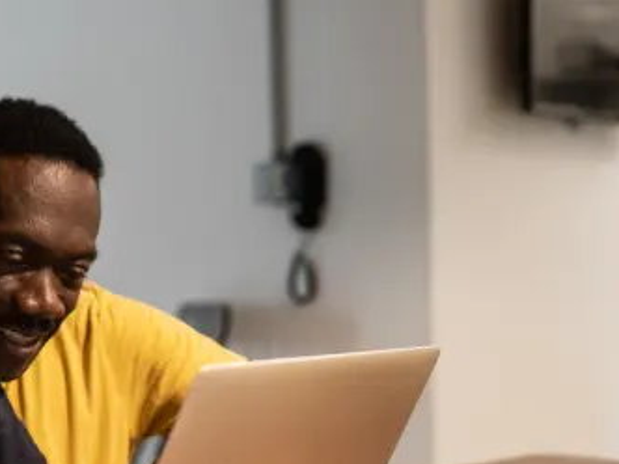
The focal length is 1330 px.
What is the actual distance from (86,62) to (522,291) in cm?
140

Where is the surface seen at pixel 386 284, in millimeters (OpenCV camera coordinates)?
(185, 127, 3264)

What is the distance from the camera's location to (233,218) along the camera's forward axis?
3528 millimetres

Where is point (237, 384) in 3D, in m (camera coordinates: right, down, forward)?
(-0.05, 0.11, 0.93)

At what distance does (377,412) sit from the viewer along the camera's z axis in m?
1.14

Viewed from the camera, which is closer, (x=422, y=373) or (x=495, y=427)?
(x=422, y=373)

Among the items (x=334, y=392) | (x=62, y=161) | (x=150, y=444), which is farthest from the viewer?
(x=150, y=444)

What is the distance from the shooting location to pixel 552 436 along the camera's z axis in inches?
144

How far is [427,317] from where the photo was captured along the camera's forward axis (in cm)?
319

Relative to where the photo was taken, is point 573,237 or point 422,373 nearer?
point 422,373

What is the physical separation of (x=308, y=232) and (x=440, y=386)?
1.68ft

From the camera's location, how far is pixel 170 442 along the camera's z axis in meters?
0.90

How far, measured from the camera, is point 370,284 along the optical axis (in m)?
3.29

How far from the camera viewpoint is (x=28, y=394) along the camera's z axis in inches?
60.5

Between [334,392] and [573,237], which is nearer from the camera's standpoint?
[334,392]

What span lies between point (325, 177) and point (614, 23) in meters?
0.93

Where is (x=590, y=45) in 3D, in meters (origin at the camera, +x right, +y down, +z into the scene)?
(0.72, -0.48, 3.57)

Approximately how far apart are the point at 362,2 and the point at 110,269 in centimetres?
110

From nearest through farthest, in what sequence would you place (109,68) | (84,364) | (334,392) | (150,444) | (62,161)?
(334,392), (62,161), (84,364), (150,444), (109,68)

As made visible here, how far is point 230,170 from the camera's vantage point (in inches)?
139

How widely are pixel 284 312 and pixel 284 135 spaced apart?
0.46m

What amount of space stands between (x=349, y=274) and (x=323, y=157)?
301 millimetres

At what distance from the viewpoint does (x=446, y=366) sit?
3.25 m
